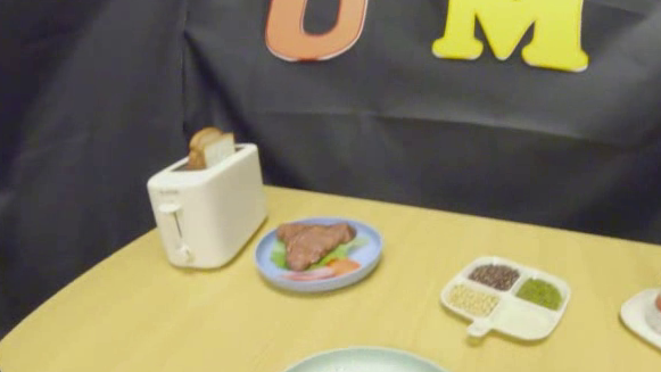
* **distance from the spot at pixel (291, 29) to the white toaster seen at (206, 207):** 63.7 centimeters
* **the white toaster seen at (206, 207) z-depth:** 49.7 centimeters
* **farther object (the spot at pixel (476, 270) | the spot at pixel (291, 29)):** the spot at pixel (291, 29)
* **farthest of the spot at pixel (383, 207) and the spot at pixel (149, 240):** the spot at pixel (383, 207)
